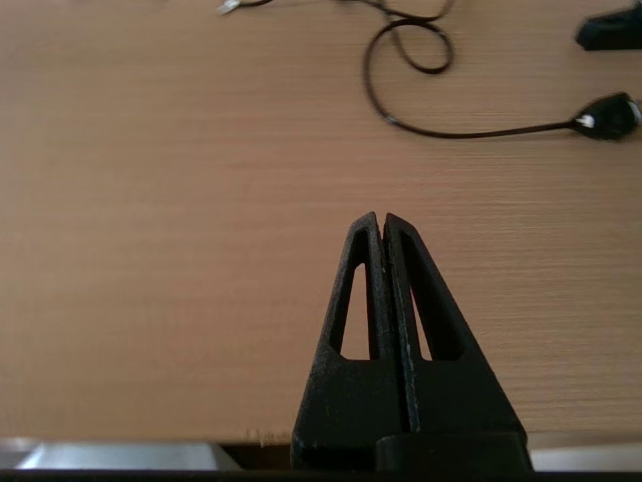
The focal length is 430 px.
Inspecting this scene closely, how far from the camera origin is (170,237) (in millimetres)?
300

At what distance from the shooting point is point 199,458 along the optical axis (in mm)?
238

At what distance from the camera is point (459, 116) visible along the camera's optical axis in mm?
338

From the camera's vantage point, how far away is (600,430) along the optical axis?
0.756 feet

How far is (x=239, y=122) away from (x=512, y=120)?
216mm

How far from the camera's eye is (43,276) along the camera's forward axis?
0.292 metres

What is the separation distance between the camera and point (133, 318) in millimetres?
276

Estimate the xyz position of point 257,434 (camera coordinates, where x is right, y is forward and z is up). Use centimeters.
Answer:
(-3.5, 24.1, -10.7)

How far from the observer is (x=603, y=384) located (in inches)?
9.50

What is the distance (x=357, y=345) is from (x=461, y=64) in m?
0.255

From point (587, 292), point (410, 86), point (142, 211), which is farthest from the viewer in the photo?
point (410, 86)

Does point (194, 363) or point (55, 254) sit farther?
point (55, 254)

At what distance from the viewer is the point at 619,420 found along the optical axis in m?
0.232

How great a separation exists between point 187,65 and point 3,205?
176mm

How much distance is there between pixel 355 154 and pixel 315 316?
0.418ft

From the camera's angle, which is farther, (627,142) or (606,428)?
(627,142)

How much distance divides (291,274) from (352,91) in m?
0.167

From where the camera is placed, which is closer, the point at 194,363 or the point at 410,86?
the point at 194,363

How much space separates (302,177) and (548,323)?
0.626 ft

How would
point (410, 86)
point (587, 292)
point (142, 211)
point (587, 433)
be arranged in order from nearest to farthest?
point (587, 433) → point (587, 292) → point (142, 211) → point (410, 86)

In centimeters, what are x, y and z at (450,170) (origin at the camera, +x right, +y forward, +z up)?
(9.6, 31.5, 5.2)

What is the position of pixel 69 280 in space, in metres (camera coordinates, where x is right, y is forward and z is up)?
(-0.163, 0.289, -0.026)

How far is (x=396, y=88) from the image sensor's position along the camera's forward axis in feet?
1.165
